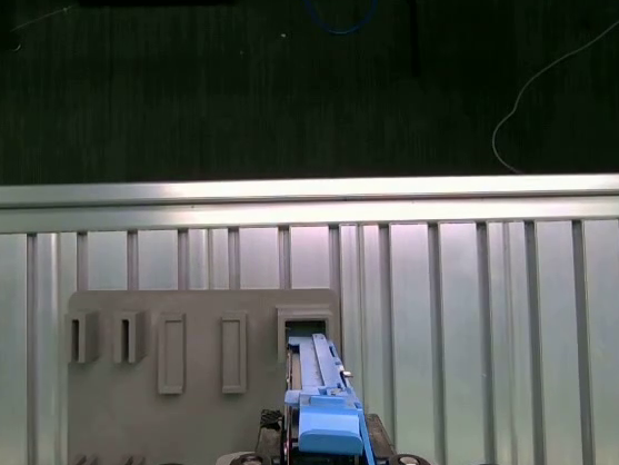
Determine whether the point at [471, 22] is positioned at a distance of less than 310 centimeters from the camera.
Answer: Yes
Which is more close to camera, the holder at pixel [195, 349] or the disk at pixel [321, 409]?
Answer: disk
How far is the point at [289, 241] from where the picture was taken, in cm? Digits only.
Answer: 34.9
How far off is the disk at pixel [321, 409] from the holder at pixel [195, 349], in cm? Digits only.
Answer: 22.1
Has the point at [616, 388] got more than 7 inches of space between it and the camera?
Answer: Yes
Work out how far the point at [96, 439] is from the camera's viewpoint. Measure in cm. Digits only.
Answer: 32.3
